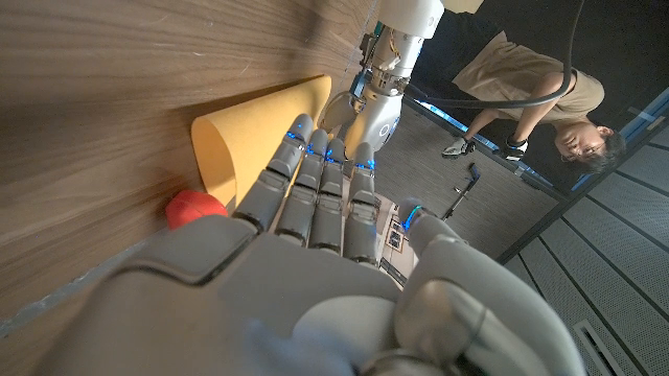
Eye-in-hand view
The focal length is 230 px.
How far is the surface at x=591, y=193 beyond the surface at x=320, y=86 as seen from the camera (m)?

1.20 m

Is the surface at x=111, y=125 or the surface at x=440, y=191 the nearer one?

The surface at x=111, y=125

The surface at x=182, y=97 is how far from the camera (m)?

0.20 m

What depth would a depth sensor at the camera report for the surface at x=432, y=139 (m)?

1.78 m

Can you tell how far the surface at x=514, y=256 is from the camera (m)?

1.95 m

